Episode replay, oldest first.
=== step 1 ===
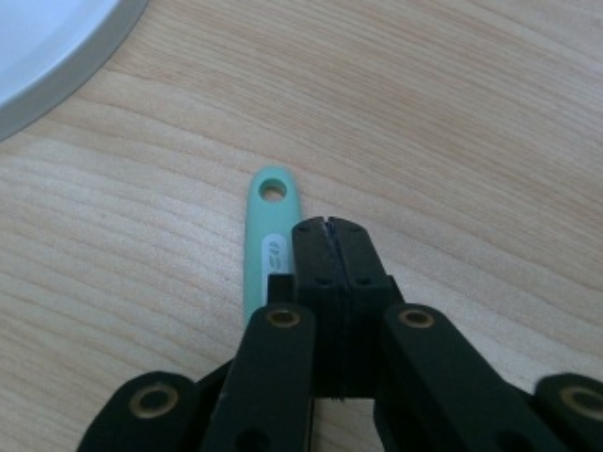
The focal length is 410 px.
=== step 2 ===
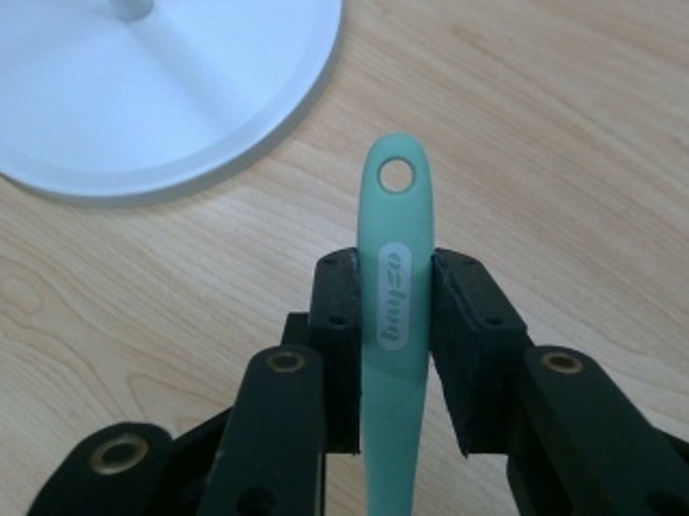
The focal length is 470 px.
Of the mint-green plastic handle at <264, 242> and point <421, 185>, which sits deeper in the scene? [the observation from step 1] Point <421, 185>
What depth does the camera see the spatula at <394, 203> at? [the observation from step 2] 9.3 centimetres
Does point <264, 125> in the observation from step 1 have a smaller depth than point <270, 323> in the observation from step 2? Yes
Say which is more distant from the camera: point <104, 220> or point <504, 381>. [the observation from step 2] Point <104, 220>
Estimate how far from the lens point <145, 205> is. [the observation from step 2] 21.5 centimetres
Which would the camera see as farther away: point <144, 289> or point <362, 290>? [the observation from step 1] Point <144, 289>
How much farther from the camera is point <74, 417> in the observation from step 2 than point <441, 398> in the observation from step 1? 13.8 centimetres
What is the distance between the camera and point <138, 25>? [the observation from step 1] 14.6 centimetres
